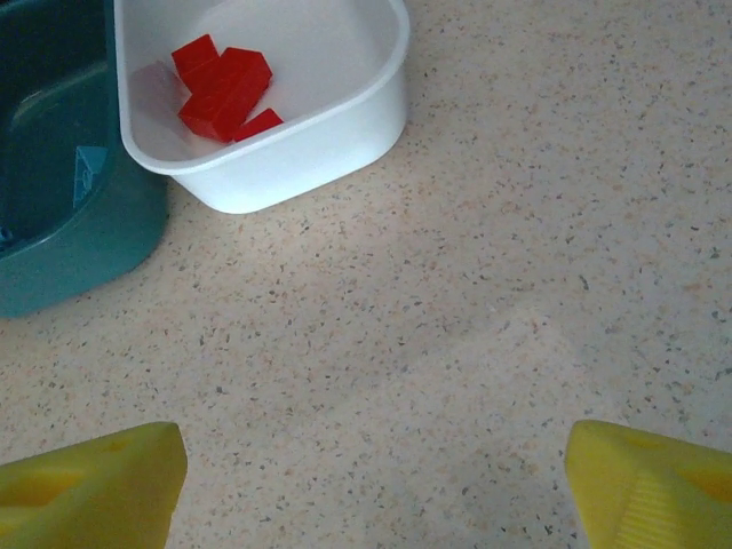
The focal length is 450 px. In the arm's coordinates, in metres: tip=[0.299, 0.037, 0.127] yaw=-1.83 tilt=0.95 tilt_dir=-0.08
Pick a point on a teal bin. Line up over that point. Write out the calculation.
Teal bin: at (82, 212)
Spot straight below the gripper: (436, 475)
Gap right in the image ≈ -0.160 m
Gap up in the image ≈ 0.119 m
Image right, in the arm's axes = (cos(yaw), sin(yaw)) = (cos(-1.83), sin(-1.83)) = (-0.256, -0.967)
Image up, in the arm's axes = (-sin(yaw), cos(yaw)) = (0.967, -0.256)
Move = gap right * image right + gap up * image up = -0.160 * (-0.256, -0.967) + 0.119 * (0.967, -0.256) = (0.156, 0.124) m
Goal = tip + move = (0.299, 0.037) + (0.156, 0.124) = (0.455, 0.161) m
Length of the move = sqrt(0.156^2 + 0.124^2) = 0.199 m
Already lined up (within 0.02 m)? 0.199 >= 0.02, so no
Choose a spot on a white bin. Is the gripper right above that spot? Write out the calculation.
White bin: at (334, 52)
Spot straight below the gripper: (436, 475)
Gap right in the image ≈ -0.052 m
Gap up in the image ≈ 0.279 m
Image right, in the arm's axes = (cos(yaw), sin(yaw)) = (cos(-1.83), sin(-1.83)) = (-0.256, -0.967)
Image up, in the arm's axes = (-sin(yaw), cos(yaw)) = (0.967, -0.256)
Move = gap right * image right + gap up * image up = -0.052 * (-0.256, -0.967) + 0.279 * (0.967, -0.256) = (0.283, -0.021) m
Goal = tip + move = (0.299, 0.037) + (0.283, -0.021) = (0.582, 0.016) m
Length of the move = sqrt(0.283^2 + (-0.021)^2) = 0.284 m
Lined up (within 0.02 m)? 0.284 >= 0.02, so no
